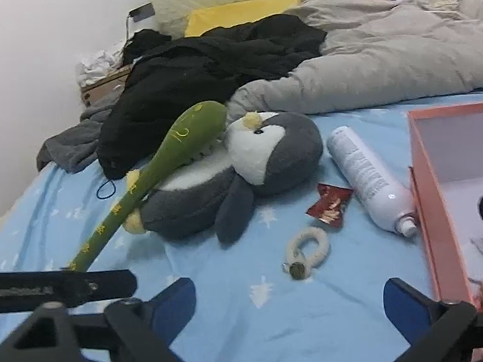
[request] Hey, can you tell me if the white spray can at 388,202 is wider than 3 centimetres? Yes or no?
[reply] Yes.
[request] Seen from the wrist camera, is moving the white spray can at 388,202 toward the grey penguin plush at 266,152 a move to the right or to the left?
[reply] Left.
